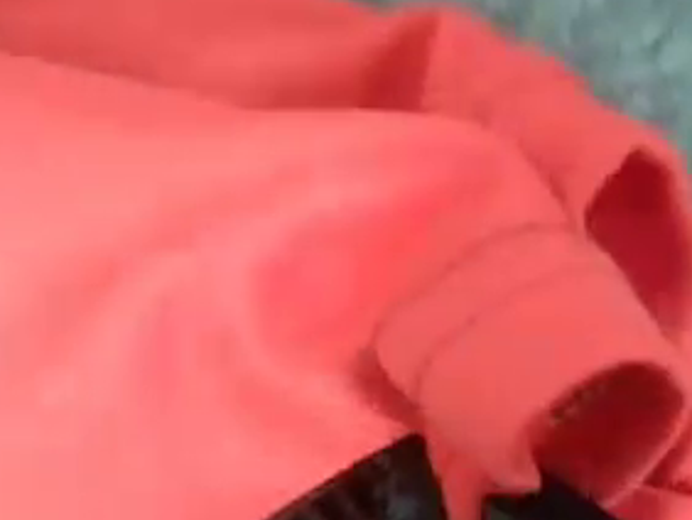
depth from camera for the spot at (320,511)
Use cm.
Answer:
About 11.8 centimeters.
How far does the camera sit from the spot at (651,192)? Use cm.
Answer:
About 12.9 centimeters.
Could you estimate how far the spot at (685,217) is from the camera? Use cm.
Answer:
About 12.9 centimeters.
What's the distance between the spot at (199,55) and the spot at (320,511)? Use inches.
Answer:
About 2.2 inches.
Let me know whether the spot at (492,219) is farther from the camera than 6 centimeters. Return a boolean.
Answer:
True
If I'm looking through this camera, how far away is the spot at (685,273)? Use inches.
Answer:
About 5.2 inches.
